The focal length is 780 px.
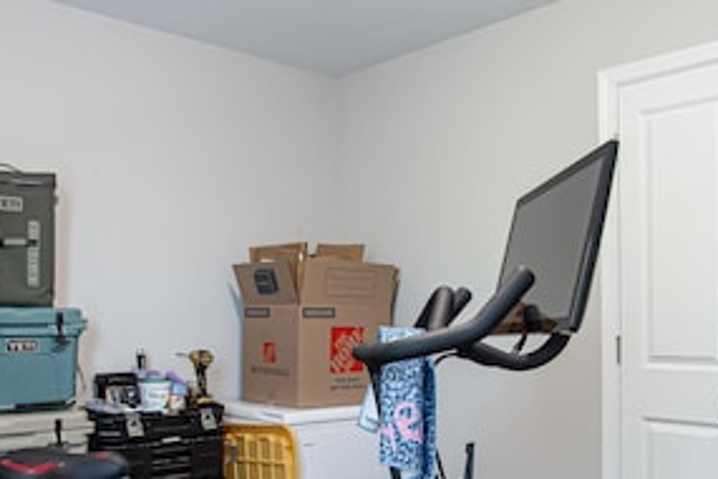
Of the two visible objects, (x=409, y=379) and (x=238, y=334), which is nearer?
(x=409, y=379)

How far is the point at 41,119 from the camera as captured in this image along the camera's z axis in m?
3.31

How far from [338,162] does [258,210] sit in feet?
2.06

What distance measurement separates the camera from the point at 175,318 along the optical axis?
368 centimetres

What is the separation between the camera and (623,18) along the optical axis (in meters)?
3.28

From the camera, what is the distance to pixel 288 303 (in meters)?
3.58

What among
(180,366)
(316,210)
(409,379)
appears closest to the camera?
(409,379)

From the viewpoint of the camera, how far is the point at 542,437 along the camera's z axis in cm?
336

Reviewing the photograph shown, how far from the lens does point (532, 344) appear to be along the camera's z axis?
142 inches

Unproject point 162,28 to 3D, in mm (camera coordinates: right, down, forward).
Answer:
(-935, -977, 3740)

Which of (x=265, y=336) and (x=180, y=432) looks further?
(x=265, y=336)

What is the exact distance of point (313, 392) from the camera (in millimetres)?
3478

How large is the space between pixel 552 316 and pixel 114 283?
2469 mm

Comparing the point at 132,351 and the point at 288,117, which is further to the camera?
the point at 288,117

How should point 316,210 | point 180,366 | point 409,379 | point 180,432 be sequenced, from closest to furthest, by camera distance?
point 409,379 < point 180,432 < point 180,366 < point 316,210

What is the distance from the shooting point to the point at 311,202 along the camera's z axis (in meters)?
4.34

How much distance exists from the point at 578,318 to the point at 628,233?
189 cm

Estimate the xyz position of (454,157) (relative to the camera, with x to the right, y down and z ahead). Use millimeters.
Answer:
(448, -378, 3847)

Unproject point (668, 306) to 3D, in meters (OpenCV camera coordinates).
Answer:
(1.17, 0.27, 3.05)

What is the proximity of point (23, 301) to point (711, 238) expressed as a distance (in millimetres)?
2557

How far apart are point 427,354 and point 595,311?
6.33 feet

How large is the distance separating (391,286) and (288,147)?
98cm

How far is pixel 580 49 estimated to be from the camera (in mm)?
3407
